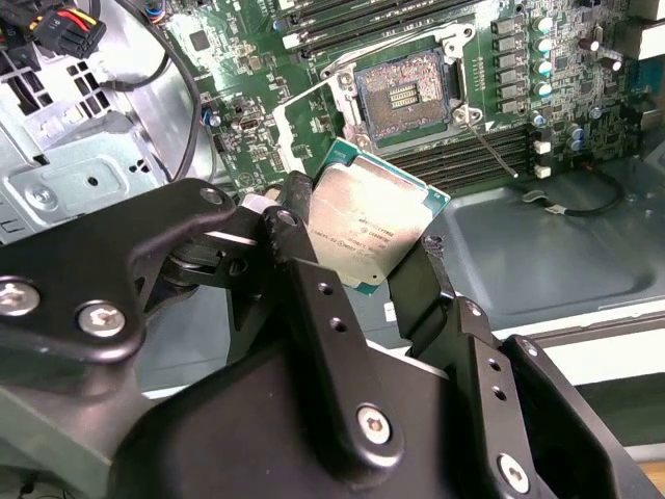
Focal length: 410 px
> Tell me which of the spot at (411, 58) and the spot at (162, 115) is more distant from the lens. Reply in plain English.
The spot at (162, 115), I'd say.
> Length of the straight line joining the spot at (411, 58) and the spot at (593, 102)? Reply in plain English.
The distance is about 134 millimeters.
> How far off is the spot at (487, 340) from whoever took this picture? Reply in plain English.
The spot at (487, 340) sits about 109 millimeters away.
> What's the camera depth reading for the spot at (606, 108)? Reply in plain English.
It's 287 millimeters away.
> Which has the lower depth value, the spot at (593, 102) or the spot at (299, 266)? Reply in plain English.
The spot at (299, 266) is closer to the camera.
